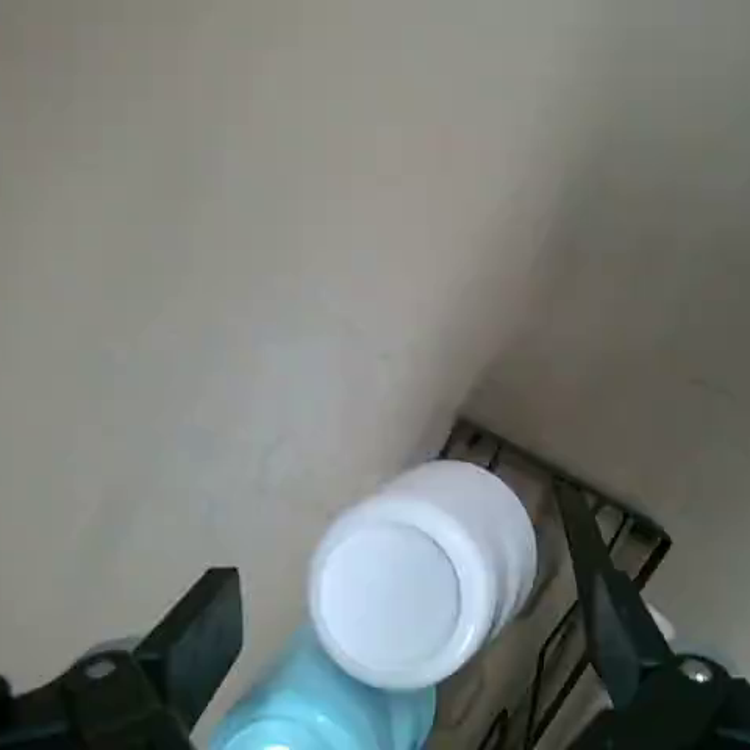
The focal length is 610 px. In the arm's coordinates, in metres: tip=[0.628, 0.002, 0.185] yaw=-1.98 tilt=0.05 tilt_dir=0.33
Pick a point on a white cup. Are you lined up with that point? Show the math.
White cup: pixel (421, 572)
Going straight down, the gripper lands at: (429, 548)
Offset right in the image ~ -0.004 m
Offset up in the image ~ -0.007 m
Image right, in the arm's axes = (cos(yaw), sin(yaw)) = (cos(-1.98), sin(-1.98)) = (-0.398, -0.917)
Image up, in the arm's axes = (-sin(yaw), cos(yaw)) = (0.917, -0.398)
Move = offset right * image right + offset up * image up = -0.004 * (-0.398, -0.917) + (-0.007) * (0.917, -0.398) = (-0.005, 0.006) m
Target = tip + move = (0.628, 0.002) + (-0.005, 0.006) = (0.623, 0.008) m
Distance to move = sqrt((-0.005)**2 + 0.006**2) = 0.008 m
Lined up (within 0.02 m)? 0.008 < 0.02, so yes
